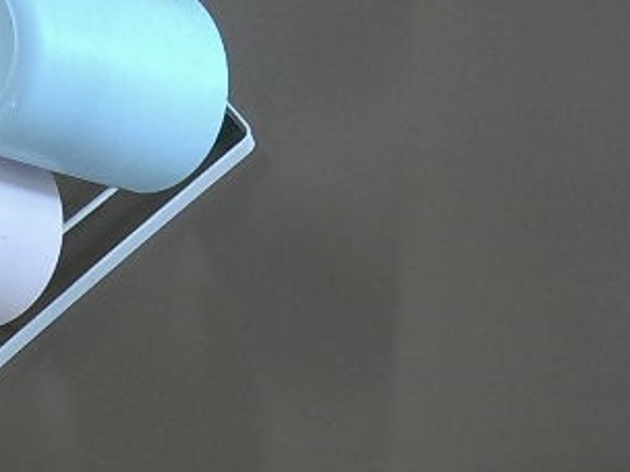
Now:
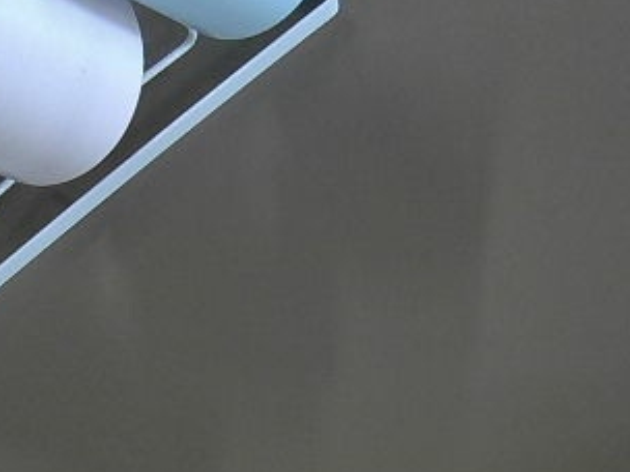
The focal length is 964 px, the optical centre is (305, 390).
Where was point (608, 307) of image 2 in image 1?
[510, 408]
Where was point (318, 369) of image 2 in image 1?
out of view
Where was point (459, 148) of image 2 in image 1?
[368, 267]
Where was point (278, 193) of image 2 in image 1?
[205, 315]
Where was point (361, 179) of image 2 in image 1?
[280, 299]
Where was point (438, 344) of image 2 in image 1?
[356, 449]
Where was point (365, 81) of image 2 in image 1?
[281, 210]
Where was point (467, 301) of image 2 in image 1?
[381, 407]
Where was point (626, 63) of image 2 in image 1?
[517, 184]
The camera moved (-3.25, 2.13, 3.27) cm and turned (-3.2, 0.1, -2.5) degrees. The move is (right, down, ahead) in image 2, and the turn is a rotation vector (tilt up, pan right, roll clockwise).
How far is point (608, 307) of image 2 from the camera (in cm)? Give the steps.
Same point in image 1: (510, 408)
Lens distortion: small
Without the rotation = (510, 408) rotated by (3.2, -0.1, 2.5) degrees = (508, 363)
Shift in x = 508 − 608 = -100 px
Pixels from centre = 508 − 305 = 203 px
Depth = (focal length × move right − pixels from centre × move ahead) / shift = (964 × (-3.25) − 203 × 3.27) / (-100) = (-3133 − 663.81) / (-100) = -3796.81 / (-100) = 38.0 cm
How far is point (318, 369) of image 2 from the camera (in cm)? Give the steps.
Same point in image 1: out of view, so can't triangulate
Depth by eye ≈ 39.1 cm
